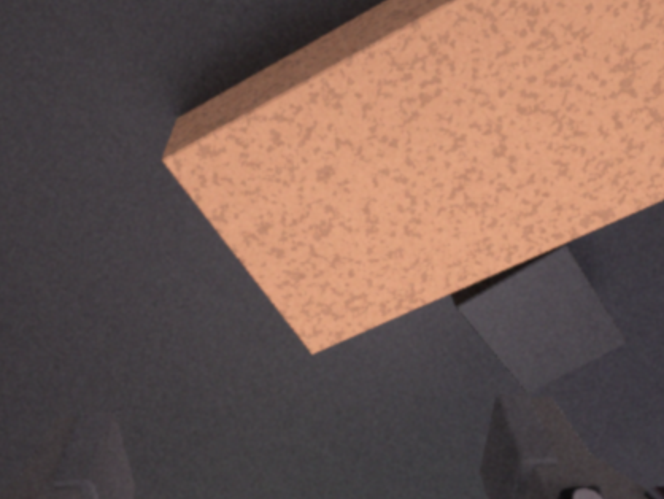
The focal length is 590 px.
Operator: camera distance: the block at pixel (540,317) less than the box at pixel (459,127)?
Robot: no
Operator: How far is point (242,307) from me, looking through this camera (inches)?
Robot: 11.0
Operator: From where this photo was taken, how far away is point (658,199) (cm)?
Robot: 21.8
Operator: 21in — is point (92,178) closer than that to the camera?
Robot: yes
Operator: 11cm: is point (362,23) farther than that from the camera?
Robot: yes
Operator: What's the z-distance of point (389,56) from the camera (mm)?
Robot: 179
